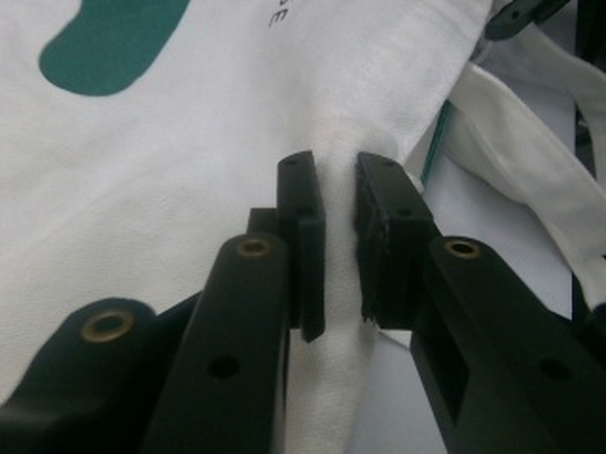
Operator: How far away does the spot at (453, 400) sit from the point where this was shot, in inches? Reply in plain English.
Robot: From where the picture was taken, the spot at (453, 400) is about 2.7 inches away.
Operator: Range to the spot at (247, 21), in inches? Reply in plain English.
Robot: The photo places the spot at (247, 21) at a depth of 7.8 inches.
Operator: Which would the camera see as farther away: the spot at (519, 316) or the spot at (231, 53)? Reply in plain English.
Robot: Comparing the spot at (231, 53) and the spot at (519, 316), the more distant object is the spot at (231, 53).
Operator: what depth is the spot at (290, 161) at
Answer in inches. Reply in plain English.
Robot: The camera is separated from the spot at (290, 161) by 4.4 inches.
Operator: At what distance from the camera does the spot at (239, 180) appear, in inches? Reply in plain English.
Robot: The depth of the spot at (239, 180) is 6.4 inches.
Operator: In the actual world, the spot at (231, 53) is how far from the spot at (247, 21), in inches? Reply in plain English.
Robot: Measured in 3D, the distance from the spot at (231, 53) to the spot at (247, 21) is 0.8 inches.
Operator: Can you tell how far the spot at (427, 69) is from the camera, in inches? Reply in plain English.
Robot: As far as I can tell, the spot at (427, 69) is 5.1 inches from the camera.
